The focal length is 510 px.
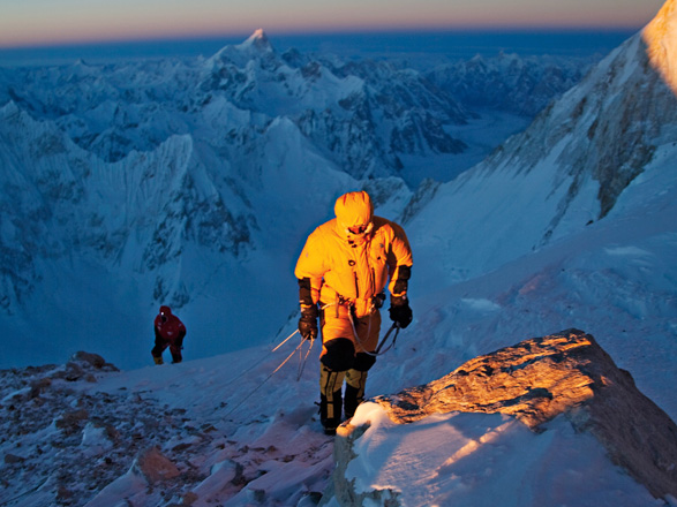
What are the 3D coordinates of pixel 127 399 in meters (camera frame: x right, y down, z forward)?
(-3.15, 2.18, 7.56)

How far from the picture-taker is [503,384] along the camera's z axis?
3195 mm

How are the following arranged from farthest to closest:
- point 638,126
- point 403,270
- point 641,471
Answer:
point 638,126
point 403,270
point 641,471

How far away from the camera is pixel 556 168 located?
26288mm

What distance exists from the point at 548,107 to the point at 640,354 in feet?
108

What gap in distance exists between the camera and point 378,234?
478 centimetres

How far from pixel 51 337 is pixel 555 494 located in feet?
279

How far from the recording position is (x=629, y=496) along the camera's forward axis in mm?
2150

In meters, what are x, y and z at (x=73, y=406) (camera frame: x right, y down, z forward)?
(-3.70, 2.13, 7.06)

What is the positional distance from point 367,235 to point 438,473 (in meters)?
2.56

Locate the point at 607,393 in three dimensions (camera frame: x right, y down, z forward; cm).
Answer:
(147, 77, 278)

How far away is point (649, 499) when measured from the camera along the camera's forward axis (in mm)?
2164

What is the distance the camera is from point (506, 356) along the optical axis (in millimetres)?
3527

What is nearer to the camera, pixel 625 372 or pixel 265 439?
pixel 625 372

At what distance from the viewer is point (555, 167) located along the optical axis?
2655 cm

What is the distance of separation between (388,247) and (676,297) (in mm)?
3509

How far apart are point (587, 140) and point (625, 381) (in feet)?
78.1

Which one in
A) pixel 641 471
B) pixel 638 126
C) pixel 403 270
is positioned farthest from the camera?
pixel 638 126

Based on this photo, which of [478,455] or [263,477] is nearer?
[478,455]

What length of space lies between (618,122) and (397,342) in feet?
53.5

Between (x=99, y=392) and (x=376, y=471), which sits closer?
(x=376, y=471)

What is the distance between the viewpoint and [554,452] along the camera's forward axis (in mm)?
2376

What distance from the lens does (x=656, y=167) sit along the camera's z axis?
14.9m
